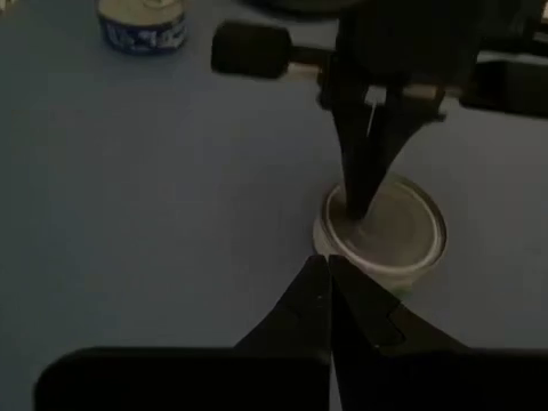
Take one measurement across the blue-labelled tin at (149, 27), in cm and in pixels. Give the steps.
Actual span ≈ 7.7 cm
Edge pixels: (101, 27), (185, 27)
Span in pixels = 185 - 101 = 84 px
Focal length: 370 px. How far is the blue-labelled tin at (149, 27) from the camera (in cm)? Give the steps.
Depth = focal length * actual span / span in pixels = 370 * 7.7 / 84 = 33.9 cm
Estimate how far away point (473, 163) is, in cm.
33.6
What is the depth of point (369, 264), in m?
0.226
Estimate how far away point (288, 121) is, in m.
0.334
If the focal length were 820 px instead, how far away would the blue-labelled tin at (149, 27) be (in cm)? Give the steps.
Depth = focal length * actual span / span in pixels = 820 * 7.7 / 84 = 75.2 cm
